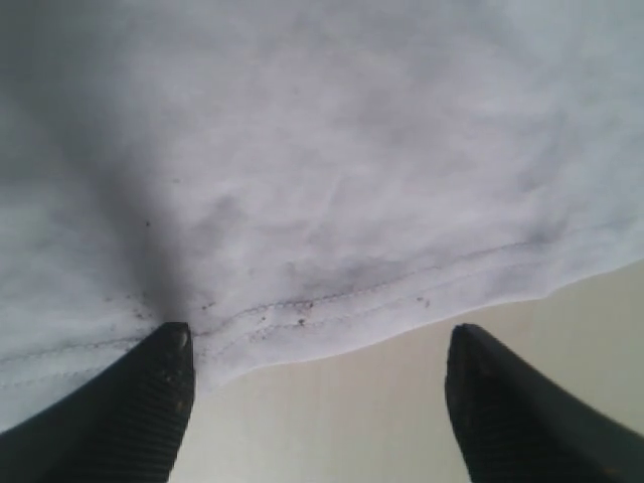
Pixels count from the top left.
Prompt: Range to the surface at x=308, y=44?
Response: 122 millimetres

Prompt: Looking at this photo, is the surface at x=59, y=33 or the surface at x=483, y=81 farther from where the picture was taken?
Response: the surface at x=483, y=81

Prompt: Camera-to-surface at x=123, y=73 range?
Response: 109 millimetres

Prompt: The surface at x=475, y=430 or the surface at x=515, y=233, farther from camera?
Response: the surface at x=515, y=233

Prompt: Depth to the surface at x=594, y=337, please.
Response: 206 millimetres

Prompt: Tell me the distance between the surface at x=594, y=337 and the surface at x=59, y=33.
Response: 214 millimetres

